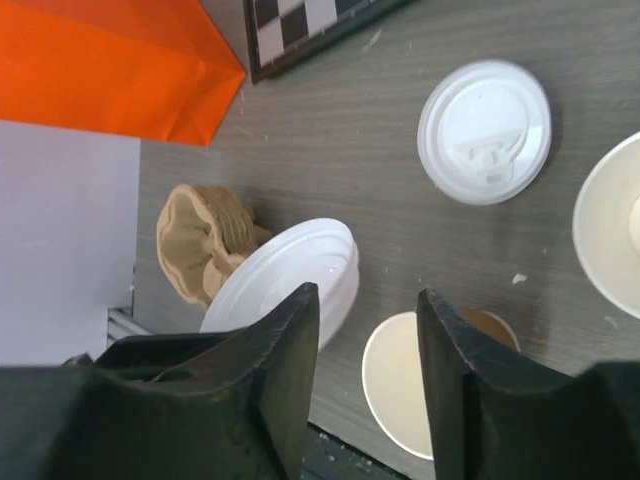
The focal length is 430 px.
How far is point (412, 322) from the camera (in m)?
0.268
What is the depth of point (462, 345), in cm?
9.3
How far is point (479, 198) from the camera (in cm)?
29.7
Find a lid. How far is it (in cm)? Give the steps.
Pixel: (485, 122)
Endpoints: (484, 61), (484, 204)
Span in the image = 204 − 61 = 143 px
Actual span ≈ 9.5 cm
Distance from the camera = focal length × actual span ÷ span in the image = 430 × 9.5 ÷ 143 = 28.6 cm
